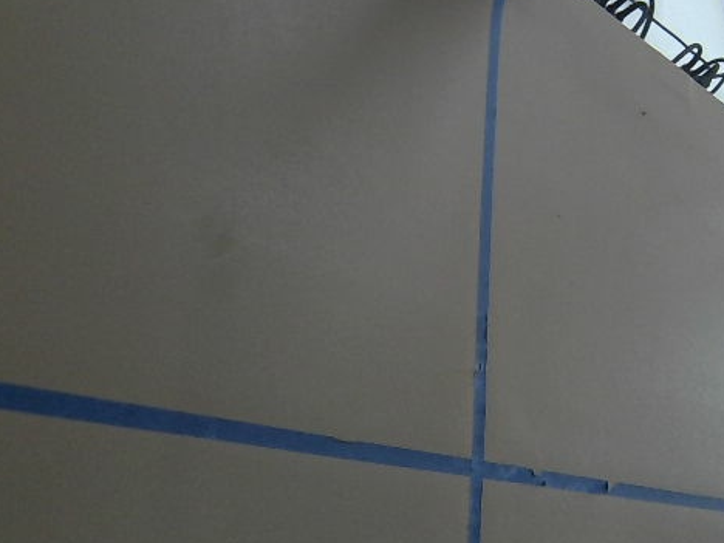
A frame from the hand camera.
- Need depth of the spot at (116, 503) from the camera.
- 29.9 centimetres
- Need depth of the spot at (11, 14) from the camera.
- 31.6 centimetres
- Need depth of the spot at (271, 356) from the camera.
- 35.4 centimetres
